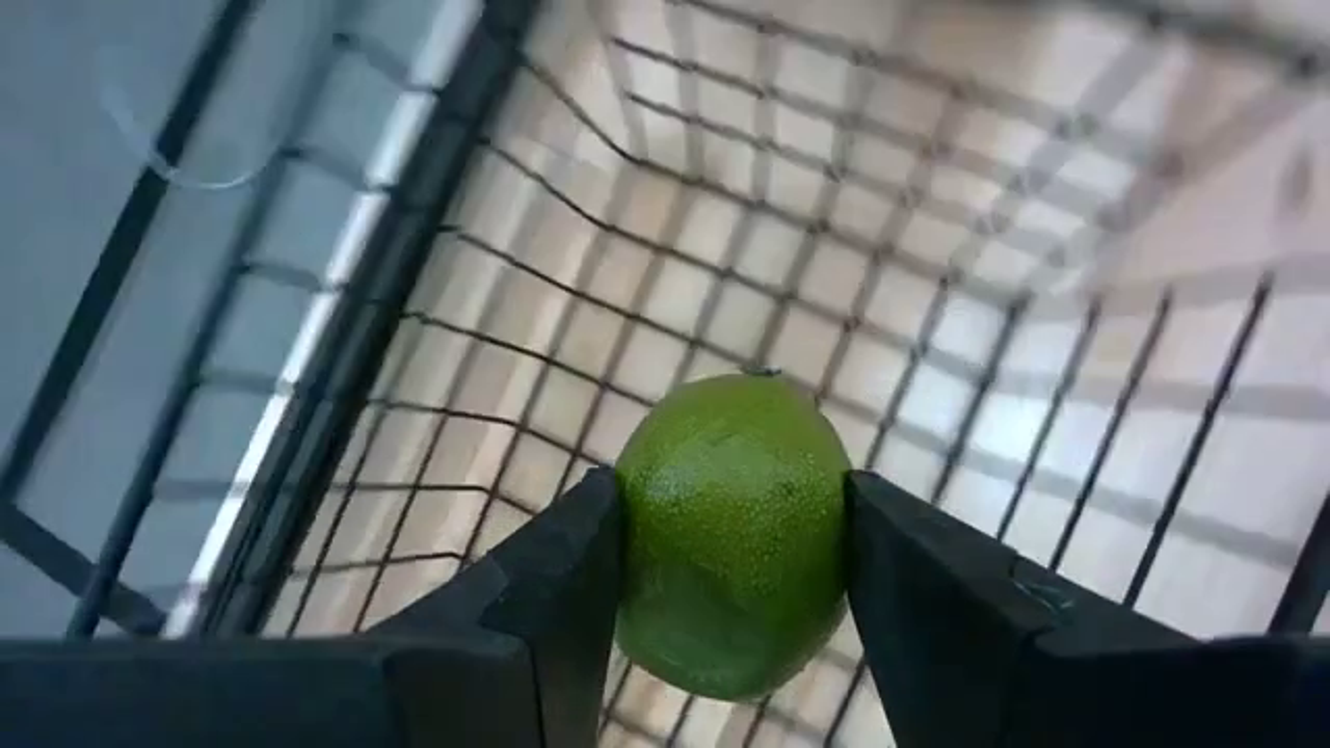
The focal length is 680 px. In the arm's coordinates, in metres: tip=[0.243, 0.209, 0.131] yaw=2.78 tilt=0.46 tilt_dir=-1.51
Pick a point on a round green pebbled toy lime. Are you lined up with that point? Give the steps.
Round green pebbled toy lime: pixel (728, 530)
Spot straight below the gripper: (733, 497)
Offset right in the image ≈ 0.000 m
Offset up in the image ≈ -0.003 m
Image right, in the arm's axes = (cos(yaw), sin(yaw)) = (cos(2.78), sin(2.78)) = (-0.935, 0.354)
Image up, in the arm's axes = (-sin(yaw), cos(yaw)) = (-0.354, -0.935)
Move = offset right × image right + offset up × image up = 0.000 × (-0.935, 0.354) + (-0.003) × (-0.354, -0.935) = (0.001, 0.003) m
New position = tip + move = (0.243, 0.209) + (0.001, 0.003) = (0.244, 0.212) m
Length of the move = √(0.001² + 0.003²) = 0.003 m
Lined up (within 0.02 m)? 0.003 < 0.02, so yes
